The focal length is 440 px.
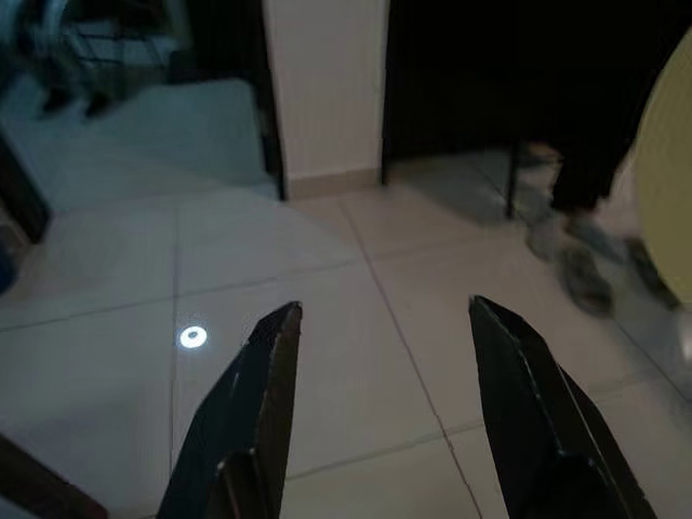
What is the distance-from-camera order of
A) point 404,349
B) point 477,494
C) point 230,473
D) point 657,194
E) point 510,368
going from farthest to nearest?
point 404,349
point 477,494
point 657,194
point 510,368
point 230,473

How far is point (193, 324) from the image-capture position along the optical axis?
1.085m

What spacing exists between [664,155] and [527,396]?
0.685 feet

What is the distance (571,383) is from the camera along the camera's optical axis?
0.078 metres

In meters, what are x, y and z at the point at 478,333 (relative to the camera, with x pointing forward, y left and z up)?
(0.104, -0.031, -0.017)

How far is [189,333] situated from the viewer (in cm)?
106.6

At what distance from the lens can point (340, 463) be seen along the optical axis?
85.7 cm

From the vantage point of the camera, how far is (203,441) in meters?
0.068

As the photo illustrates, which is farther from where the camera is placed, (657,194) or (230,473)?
(657,194)

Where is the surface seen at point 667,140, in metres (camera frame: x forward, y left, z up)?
(0.221, -0.161, 0.060)

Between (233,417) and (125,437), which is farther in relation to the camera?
(125,437)

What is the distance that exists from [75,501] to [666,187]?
91.1cm

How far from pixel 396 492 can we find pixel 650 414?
55.4cm

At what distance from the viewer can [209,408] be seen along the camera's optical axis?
0.075 m

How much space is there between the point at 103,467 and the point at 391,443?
22.25 inches

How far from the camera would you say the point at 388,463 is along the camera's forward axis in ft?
2.805

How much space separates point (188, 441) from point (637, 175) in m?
0.256

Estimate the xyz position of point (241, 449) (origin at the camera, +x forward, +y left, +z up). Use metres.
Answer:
(0.066, 0.016, -0.028)

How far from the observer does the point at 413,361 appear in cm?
99.3

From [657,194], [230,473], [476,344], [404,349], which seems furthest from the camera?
[404,349]

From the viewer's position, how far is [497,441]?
8.9cm

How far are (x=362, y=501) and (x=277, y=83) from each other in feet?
3.252

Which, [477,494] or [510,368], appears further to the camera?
[477,494]
